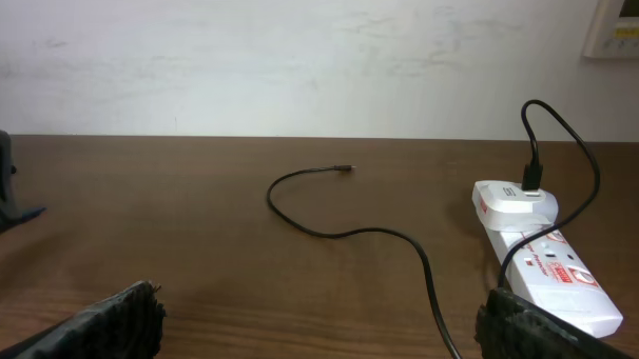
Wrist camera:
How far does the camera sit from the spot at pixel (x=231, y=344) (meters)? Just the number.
0.274
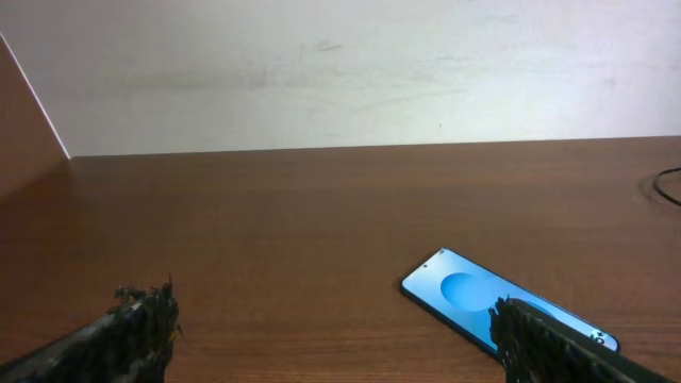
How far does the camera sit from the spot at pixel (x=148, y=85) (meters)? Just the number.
0.588
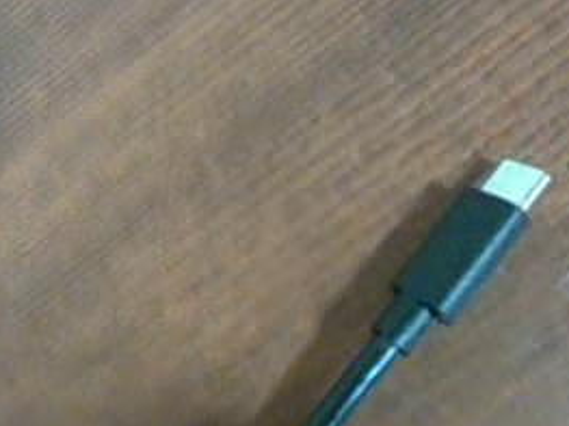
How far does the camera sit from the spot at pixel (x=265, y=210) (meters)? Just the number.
0.117
